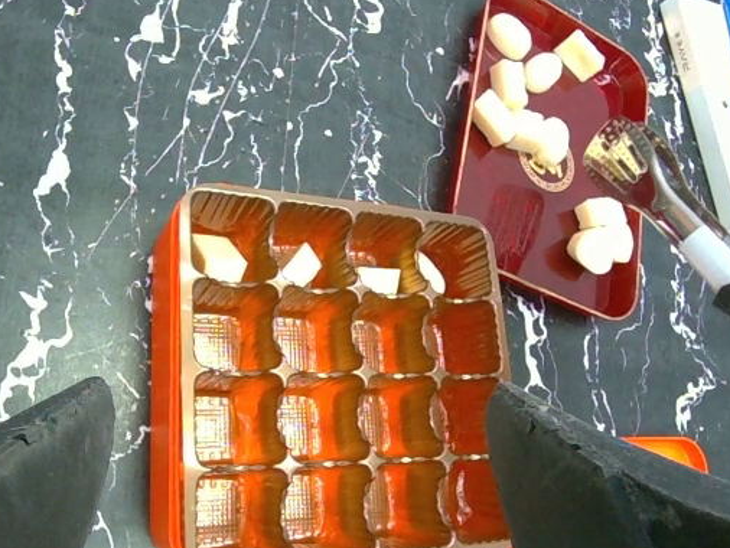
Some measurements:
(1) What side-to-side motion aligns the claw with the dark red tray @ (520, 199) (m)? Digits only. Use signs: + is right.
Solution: 0.157
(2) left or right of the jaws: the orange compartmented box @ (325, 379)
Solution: right
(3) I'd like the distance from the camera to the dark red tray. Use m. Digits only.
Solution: 0.454
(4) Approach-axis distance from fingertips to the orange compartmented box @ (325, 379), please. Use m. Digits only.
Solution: 0.100
